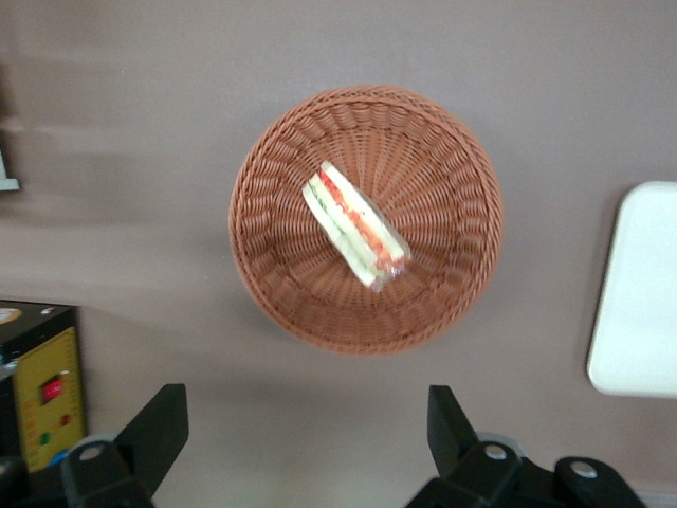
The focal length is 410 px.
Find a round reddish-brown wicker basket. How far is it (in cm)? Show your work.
Location: (264, 212)
Endpoints: (282, 325), (451, 114)
Size in pixels = √((451 - 282)² + (325 - 114)²) = 270 px
Real size ≈ 28.8 cm
Depth = focal length · real size / size in pixels = 410 · 28.8 / 270 = 43.7 cm
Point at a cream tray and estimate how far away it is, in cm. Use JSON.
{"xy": [640, 287], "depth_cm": 50.0}
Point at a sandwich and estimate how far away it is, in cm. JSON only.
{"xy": [354, 224], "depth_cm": 39.7}
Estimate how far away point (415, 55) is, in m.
0.450
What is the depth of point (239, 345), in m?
0.539
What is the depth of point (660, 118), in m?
0.457
